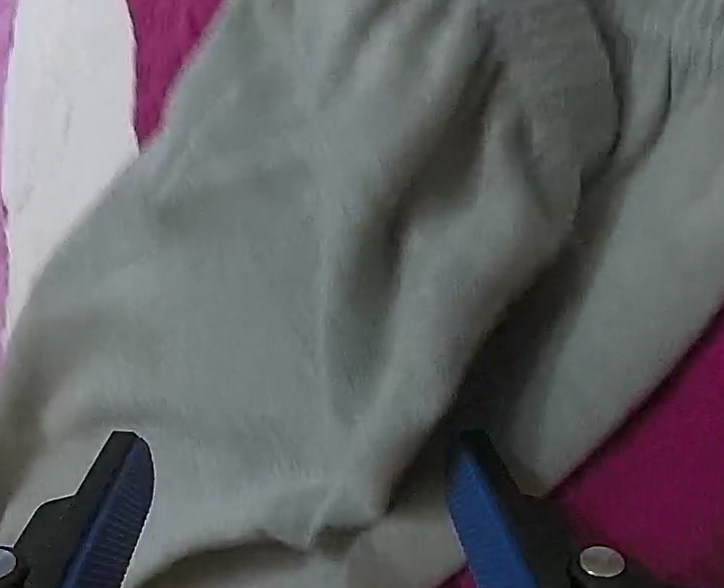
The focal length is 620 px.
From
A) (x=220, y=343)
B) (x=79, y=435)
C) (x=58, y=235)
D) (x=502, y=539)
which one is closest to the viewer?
(x=502, y=539)

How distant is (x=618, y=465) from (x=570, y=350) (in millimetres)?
25

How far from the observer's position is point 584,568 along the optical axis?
2.96 inches

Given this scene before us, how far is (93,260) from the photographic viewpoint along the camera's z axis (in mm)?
221

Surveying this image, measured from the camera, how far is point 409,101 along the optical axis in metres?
0.11

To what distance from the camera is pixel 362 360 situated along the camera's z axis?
4.69 inches

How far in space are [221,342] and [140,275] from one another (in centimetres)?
4.7

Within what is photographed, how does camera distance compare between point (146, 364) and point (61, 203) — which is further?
point (61, 203)

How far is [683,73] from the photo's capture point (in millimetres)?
103

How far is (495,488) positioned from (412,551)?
0.05 m

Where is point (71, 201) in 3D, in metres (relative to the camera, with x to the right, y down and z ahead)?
(-0.183, -0.059, 0.356)

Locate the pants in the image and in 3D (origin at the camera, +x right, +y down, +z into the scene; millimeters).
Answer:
(350,213), at (-2, -15, 112)

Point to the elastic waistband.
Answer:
(698, 14)

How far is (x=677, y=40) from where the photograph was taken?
0.10 metres

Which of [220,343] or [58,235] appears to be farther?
[58,235]

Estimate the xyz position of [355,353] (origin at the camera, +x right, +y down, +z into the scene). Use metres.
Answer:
(-0.001, 0.011, 0.119)

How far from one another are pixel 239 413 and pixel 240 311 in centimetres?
3.0

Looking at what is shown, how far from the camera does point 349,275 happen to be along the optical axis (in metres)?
0.11

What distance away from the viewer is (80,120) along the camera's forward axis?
373 mm
